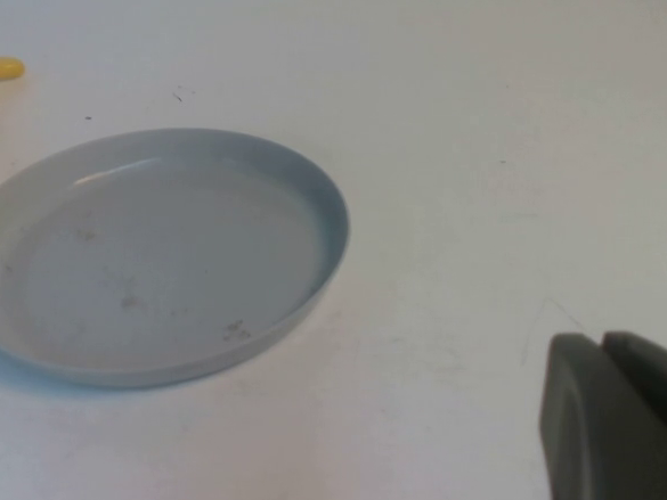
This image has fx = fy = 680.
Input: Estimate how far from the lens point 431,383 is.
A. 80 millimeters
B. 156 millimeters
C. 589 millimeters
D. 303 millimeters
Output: D
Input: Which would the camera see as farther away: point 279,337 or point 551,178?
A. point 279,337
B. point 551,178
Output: B
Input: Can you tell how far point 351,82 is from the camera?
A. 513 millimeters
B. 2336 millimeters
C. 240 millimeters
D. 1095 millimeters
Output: A
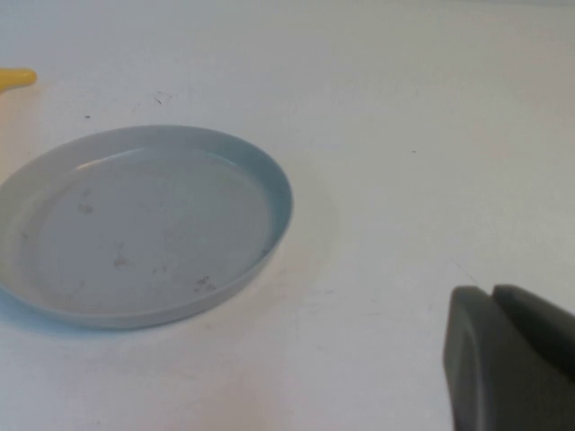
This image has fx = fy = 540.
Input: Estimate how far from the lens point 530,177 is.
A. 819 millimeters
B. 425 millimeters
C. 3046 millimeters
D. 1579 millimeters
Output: B
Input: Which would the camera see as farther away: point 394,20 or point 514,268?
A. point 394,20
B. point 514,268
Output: A
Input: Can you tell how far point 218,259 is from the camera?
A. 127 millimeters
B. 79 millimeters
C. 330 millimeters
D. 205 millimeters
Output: C
